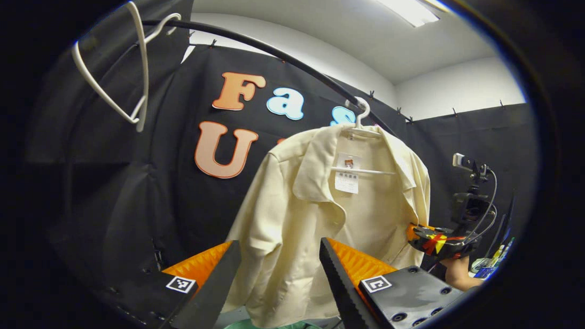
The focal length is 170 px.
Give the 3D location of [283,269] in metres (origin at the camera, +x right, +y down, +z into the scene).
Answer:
(-0.013, 0.241, 0.283)

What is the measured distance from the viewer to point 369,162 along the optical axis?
0.34 metres

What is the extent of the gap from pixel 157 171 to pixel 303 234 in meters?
0.89

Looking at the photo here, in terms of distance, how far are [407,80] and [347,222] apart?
8.783 feet

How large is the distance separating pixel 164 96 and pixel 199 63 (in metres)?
0.36

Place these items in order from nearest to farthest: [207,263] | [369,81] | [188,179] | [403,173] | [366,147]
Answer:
1. [207,263]
2. [403,173]
3. [366,147]
4. [188,179]
5. [369,81]

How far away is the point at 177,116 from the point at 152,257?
3.095ft

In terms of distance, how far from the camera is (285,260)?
0.29 m

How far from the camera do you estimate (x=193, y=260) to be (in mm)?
89

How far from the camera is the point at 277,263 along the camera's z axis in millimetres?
289

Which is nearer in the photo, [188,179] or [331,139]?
[331,139]

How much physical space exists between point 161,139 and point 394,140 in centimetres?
104.6

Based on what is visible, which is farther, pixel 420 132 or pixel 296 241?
pixel 420 132

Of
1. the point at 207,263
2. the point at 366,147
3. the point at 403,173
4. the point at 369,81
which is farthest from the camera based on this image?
the point at 369,81

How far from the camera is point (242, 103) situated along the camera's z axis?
2.932ft

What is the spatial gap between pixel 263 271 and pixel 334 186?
24.2cm

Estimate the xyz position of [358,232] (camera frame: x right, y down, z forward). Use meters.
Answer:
(0.143, 0.162, 0.318)

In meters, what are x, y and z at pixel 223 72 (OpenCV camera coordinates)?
(-0.430, -0.668, 0.872)

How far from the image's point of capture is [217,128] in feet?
2.75

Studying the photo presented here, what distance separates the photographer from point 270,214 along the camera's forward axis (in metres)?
0.30

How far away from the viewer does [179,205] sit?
0.77 meters

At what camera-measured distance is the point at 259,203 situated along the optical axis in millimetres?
298

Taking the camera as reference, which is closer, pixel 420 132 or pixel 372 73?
pixel 420 132
